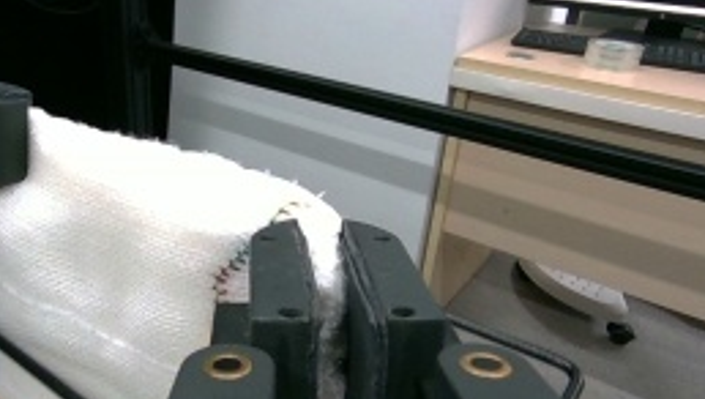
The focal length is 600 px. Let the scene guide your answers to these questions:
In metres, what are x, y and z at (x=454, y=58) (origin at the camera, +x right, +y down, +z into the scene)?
(0.207, -0.292, 1.298)

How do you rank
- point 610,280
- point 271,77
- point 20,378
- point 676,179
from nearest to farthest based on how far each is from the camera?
point 20,378
point 676,179
point 271,77
point 610,280

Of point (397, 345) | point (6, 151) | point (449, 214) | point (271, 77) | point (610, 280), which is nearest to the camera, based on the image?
point (397, 345)

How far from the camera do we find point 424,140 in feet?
4.609

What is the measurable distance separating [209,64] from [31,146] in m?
1.165

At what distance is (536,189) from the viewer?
53.18 inches

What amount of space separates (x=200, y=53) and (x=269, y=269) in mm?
1274

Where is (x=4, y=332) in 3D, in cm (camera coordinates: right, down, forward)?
(-11.0, 4.2, 17.3)

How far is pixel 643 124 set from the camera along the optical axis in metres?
1.148

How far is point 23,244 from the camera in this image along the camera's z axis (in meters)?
0.156

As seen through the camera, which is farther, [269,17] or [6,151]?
[269,17]

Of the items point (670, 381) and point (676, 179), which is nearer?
point (676, 179)

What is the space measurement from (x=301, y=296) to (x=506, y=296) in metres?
1.835

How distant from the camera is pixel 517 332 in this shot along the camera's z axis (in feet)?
5.519

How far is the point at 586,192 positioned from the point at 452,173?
0.287 meters

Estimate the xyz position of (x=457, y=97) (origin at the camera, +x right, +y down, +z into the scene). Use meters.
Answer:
(0.220, -0.219, 1.341)

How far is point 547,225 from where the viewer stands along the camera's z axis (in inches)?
53.63

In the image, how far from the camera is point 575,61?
4.367ft

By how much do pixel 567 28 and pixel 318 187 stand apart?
2.433ft

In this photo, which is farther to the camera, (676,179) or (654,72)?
(654,72)

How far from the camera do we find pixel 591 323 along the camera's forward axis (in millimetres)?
1754

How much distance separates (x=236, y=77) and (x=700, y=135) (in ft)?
2.804

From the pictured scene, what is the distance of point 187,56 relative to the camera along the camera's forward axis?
4.263ft
